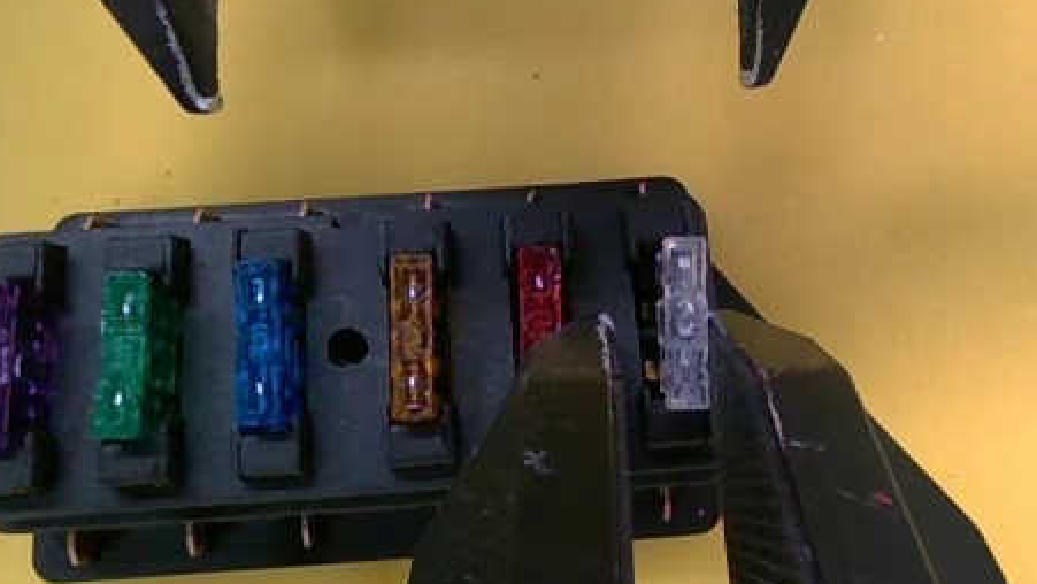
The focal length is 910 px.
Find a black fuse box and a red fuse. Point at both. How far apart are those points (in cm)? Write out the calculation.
Black fuse box: at (341, 486), depth ~ 10.9 cm
Red fuse: at (412, 272), depth ~ 11.2 cm
Gap across the image ~ 2.7 cm
Depth gap = 11.2 - 10.9 = 0.3 cm
Distance = sqrt(gap across the image**2 + depth gap**2) = sqrt(2.7**2 + 0.3**2) = 2.7 cm
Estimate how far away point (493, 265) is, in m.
0.118
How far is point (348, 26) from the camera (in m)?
0.149
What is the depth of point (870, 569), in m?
0.061
